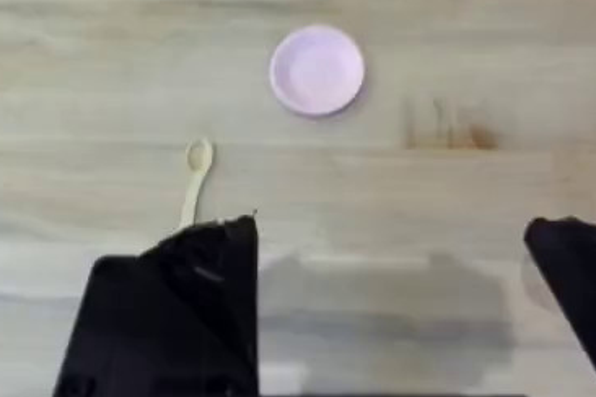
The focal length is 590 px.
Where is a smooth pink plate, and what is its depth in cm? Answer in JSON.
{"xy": [316, 69], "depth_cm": 49.7}
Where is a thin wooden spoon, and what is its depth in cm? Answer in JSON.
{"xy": [196, 174], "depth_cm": 49.8}
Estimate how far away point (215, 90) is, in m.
0.51
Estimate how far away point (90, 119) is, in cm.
52.0
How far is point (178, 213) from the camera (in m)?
0.49
